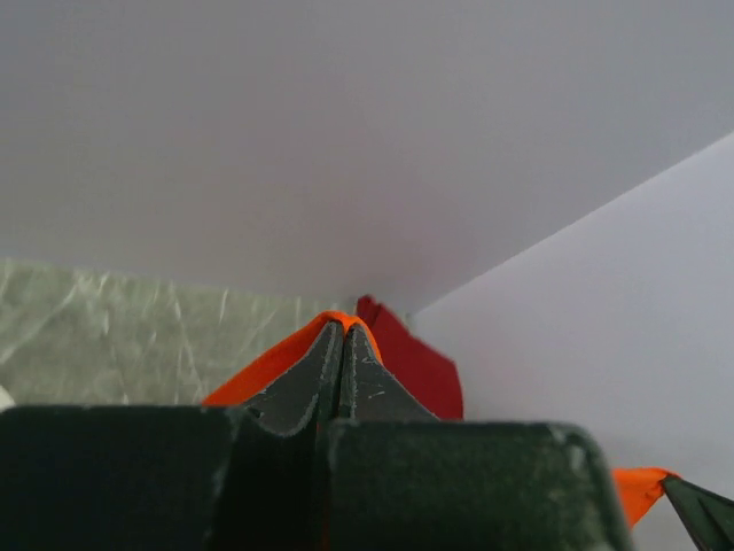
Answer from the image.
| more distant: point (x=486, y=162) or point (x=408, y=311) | Point (x=408, y=311) |
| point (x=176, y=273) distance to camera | 65.7 cm |
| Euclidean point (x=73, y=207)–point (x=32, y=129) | 11.0 cm |
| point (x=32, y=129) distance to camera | 39.7 cm |
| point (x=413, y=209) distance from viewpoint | 68.7 cm |
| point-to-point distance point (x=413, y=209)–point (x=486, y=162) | 12.7 cm |
